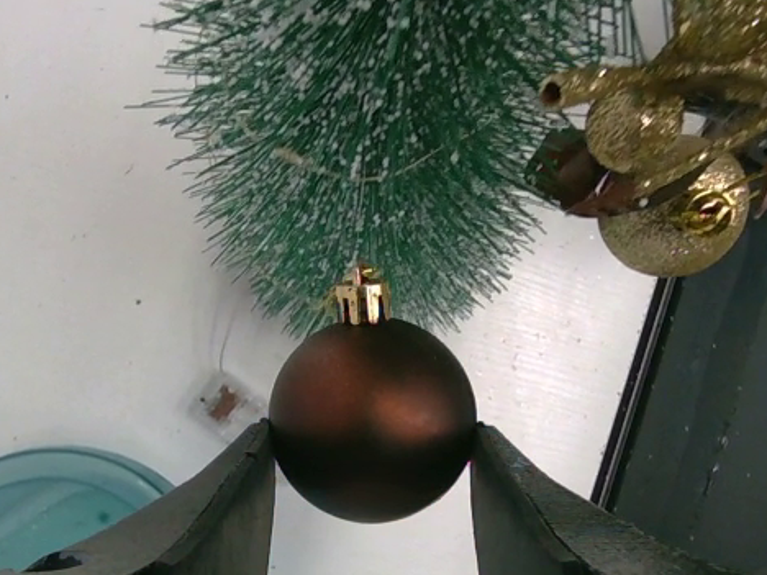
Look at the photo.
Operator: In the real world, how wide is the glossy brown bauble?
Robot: 4.5 cm
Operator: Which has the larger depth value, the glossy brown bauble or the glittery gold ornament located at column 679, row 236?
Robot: the glittery gold ornament
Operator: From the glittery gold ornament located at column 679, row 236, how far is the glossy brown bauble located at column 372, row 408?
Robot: 9.1 cm
